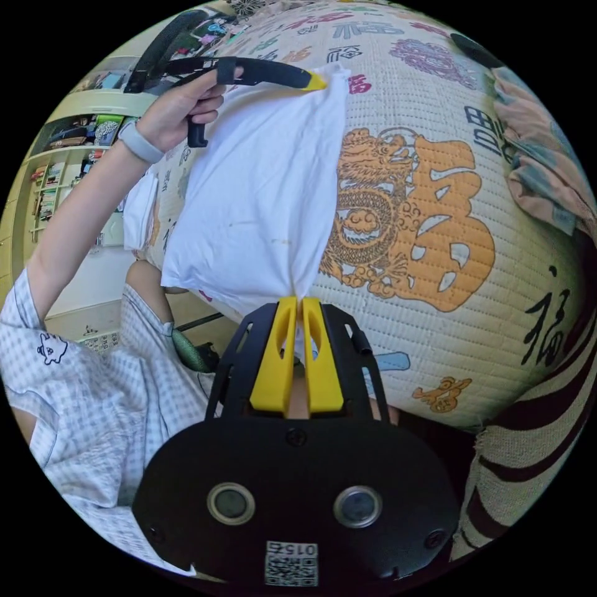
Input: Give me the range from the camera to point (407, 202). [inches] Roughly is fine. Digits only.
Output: 4
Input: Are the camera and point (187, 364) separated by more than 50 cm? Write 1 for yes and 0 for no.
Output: 0
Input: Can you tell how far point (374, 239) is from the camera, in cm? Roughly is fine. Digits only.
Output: 11
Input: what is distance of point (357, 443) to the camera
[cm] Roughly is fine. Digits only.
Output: 4
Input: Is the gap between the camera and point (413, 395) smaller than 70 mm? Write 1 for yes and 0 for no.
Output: 0
